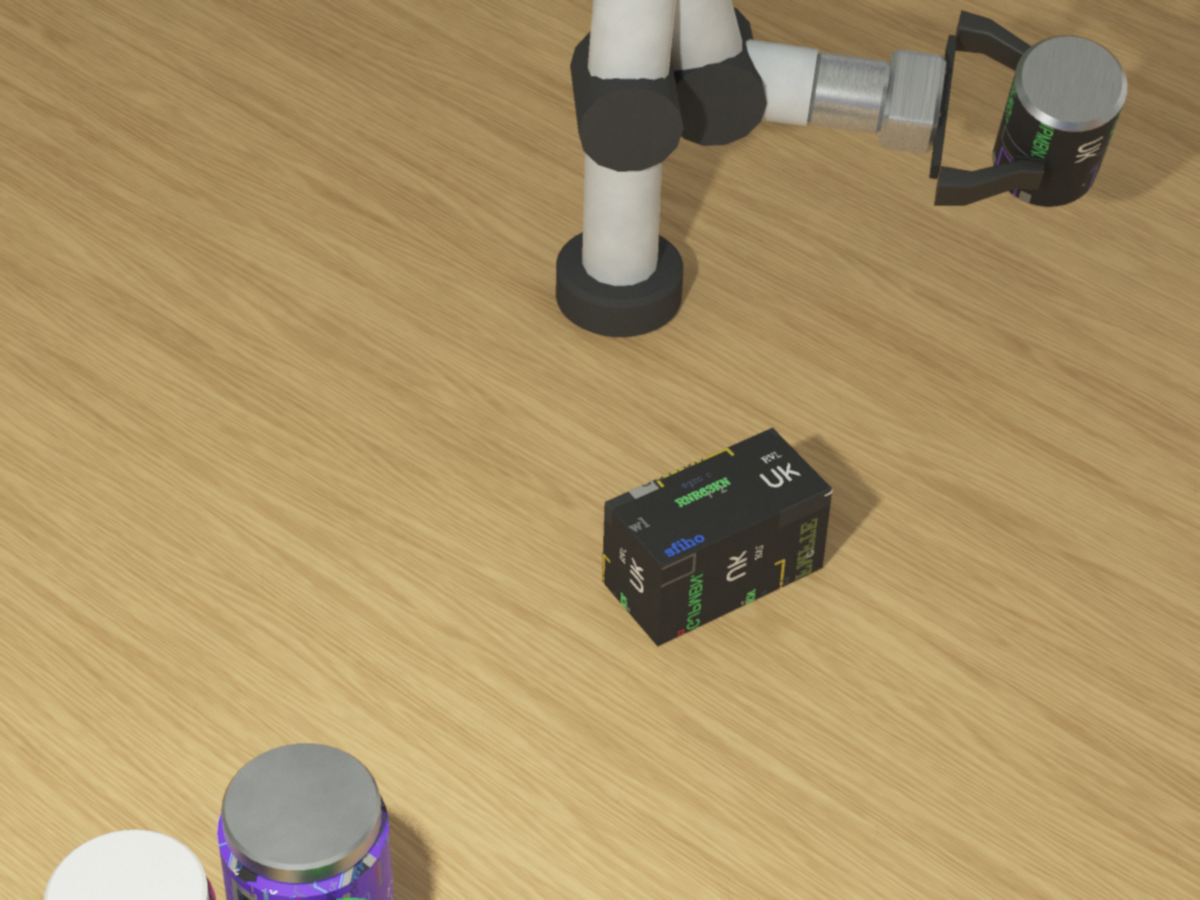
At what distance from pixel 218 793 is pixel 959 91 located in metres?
0.859

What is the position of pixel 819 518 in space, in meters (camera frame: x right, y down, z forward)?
(0.136, 0.043, 1.547)

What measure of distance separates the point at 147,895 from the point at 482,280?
2.183 feet

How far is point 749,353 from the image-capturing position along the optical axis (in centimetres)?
172.9

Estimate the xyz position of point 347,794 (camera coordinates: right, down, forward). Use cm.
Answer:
(-13.0, 17.7, 128.2)

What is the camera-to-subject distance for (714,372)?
5.626ft

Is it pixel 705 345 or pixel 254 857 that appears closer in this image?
pixel 254 857

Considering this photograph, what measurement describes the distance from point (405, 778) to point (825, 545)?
30.9 centimetres

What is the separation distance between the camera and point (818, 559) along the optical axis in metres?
1.576

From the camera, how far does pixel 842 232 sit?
5.989 ft

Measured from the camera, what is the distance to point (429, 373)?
170.8 centimetres

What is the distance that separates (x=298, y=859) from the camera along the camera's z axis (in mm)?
1253

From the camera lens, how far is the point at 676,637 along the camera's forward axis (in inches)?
60.64

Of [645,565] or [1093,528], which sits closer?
[645,565]

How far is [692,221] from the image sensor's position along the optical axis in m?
1.831

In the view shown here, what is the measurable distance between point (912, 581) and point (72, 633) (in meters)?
0.526

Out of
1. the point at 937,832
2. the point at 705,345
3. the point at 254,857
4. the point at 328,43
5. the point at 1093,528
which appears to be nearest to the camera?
the point at 254,857

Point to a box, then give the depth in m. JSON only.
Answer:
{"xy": [715, 535], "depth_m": 1.503}
